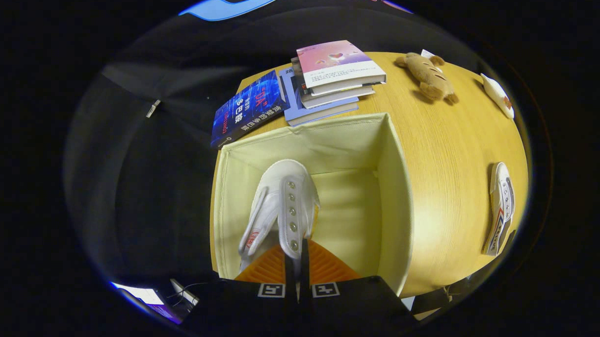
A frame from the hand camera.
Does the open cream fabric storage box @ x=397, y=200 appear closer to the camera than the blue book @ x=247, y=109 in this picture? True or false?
True
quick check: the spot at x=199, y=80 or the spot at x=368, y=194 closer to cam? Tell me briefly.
The spot at x=368, y=194, by the look of it.
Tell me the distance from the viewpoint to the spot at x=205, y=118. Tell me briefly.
I'd estimate 29.4 inches.
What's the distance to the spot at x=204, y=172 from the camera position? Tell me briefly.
It's roughly 28.9 inches from the lens.
